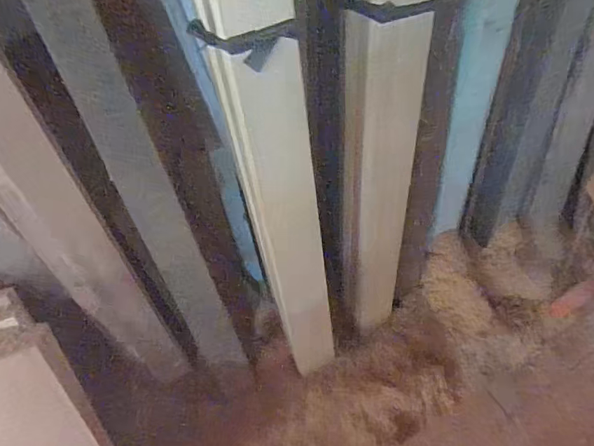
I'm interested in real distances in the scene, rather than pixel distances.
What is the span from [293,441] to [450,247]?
2.216 ft

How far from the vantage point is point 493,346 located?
125.7cm

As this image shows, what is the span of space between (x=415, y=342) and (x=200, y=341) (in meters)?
0.62

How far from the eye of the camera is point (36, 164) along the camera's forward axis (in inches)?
28.71

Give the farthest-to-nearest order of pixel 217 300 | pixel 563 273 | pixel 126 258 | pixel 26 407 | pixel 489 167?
1. pixel 563 273
2. pixel 489 167
3. pixel 217 300
4. pixel 126 258
5. pixel 26 407

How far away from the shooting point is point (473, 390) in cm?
125.8

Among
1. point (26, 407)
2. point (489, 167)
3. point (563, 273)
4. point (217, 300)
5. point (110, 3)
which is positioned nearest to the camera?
point (110, 3)

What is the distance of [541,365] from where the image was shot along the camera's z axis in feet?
4.07

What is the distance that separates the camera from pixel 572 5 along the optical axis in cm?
98.5

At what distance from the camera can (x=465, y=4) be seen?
86.2 centimetres

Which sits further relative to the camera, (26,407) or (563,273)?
(563,273)

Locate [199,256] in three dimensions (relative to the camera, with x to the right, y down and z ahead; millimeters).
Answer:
(-229, 78, 1042)

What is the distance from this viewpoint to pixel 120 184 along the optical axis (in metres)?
0.82

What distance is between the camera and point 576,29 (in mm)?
1011

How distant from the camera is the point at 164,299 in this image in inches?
40.28

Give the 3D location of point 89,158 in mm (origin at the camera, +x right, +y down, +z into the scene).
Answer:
(-360, -111, 770)

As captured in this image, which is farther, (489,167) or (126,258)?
(489,167)

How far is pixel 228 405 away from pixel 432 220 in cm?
72.4

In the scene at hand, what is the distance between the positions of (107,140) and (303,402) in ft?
2.59

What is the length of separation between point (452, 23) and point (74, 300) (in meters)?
0.94

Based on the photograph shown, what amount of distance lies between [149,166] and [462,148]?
72.9 centimetres

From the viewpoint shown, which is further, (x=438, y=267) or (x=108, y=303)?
(x=438, y=267)

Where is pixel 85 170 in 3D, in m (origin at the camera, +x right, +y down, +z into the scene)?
(-0.371, -0.093, 0.782)
